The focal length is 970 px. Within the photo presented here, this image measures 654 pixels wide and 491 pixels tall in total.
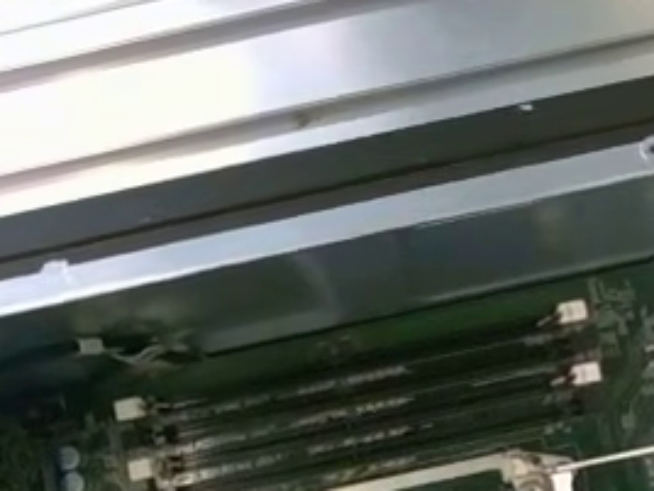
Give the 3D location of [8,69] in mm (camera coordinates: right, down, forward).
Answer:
(-120, -65, 392)

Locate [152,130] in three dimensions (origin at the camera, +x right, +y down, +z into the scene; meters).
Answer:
(-0.065, -0.042, 0.380)

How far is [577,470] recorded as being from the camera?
311 mm

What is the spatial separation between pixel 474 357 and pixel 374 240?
142mm

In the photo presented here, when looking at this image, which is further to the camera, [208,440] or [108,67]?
[108,67]

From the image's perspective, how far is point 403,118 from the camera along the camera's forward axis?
37.0cm

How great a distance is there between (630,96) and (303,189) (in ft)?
0.211

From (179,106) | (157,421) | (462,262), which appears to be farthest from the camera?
(179,106)

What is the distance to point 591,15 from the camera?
0.370m

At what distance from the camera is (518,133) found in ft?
0.610

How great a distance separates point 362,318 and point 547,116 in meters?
0.154

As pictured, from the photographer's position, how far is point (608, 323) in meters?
0.322

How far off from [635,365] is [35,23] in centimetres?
25.9

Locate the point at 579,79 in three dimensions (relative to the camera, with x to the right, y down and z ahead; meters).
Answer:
(0.094, -0.061, 0.364)

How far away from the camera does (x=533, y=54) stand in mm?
369

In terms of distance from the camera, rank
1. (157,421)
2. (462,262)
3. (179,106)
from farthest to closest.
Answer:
(179,106), (157,421), (462,262)

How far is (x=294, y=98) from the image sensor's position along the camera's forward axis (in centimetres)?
37.7

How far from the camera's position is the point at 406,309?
0.323 meters

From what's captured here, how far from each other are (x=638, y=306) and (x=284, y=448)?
0.129 metres

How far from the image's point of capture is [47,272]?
0.190 m

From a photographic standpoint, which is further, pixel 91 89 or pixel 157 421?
pixel 91 89

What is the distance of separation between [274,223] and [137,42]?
8.77 inches

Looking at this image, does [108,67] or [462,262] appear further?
[108,67]
